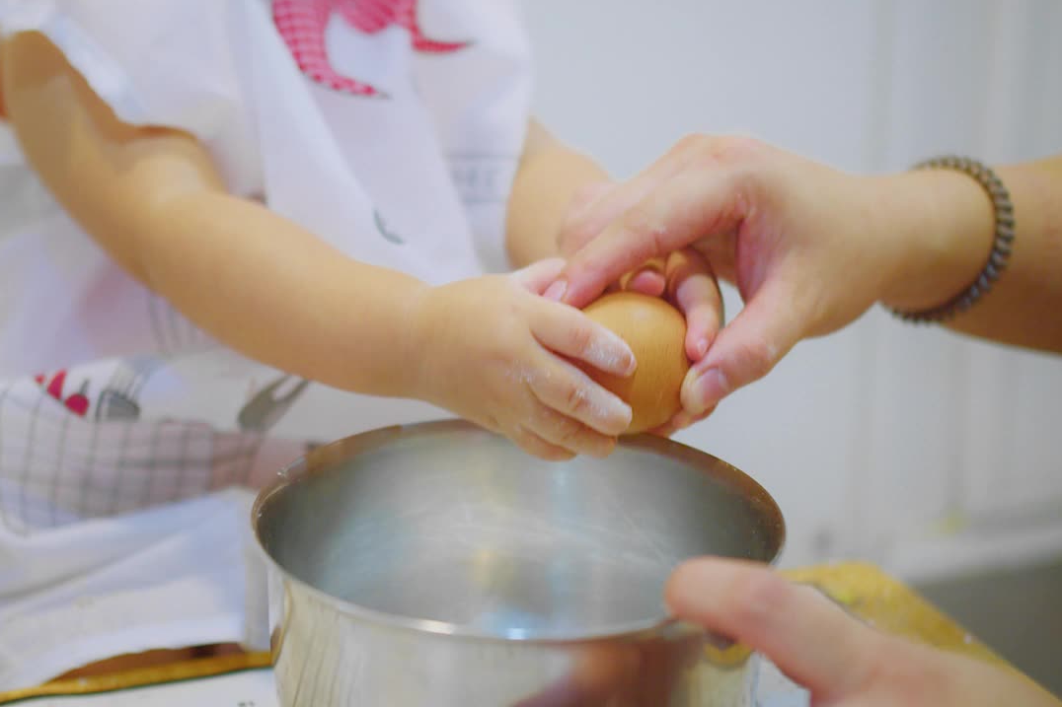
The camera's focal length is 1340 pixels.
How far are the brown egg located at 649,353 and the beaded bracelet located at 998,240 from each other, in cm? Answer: 20.0
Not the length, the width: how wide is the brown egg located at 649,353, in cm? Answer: 4.1
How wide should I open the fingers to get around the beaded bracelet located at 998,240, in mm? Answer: 61
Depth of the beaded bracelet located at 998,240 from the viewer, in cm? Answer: 52.2
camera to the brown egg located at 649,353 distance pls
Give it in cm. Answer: 40.2
